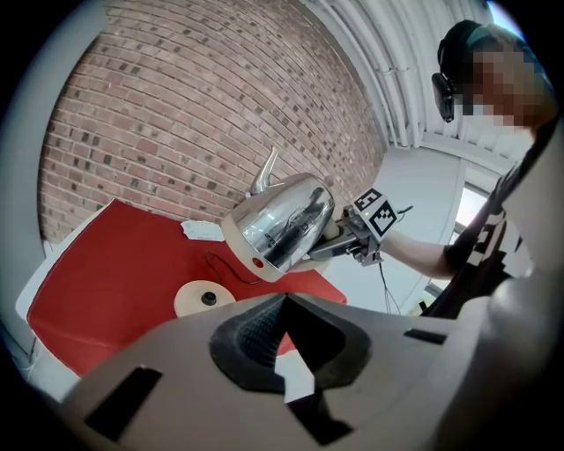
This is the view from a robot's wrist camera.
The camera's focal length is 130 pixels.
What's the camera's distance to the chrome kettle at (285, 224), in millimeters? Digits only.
192
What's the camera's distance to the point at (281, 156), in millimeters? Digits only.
760
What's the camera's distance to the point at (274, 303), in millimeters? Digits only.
90
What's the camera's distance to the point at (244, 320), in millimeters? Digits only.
64
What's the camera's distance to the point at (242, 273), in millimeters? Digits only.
496
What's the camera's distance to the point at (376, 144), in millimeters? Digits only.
1314
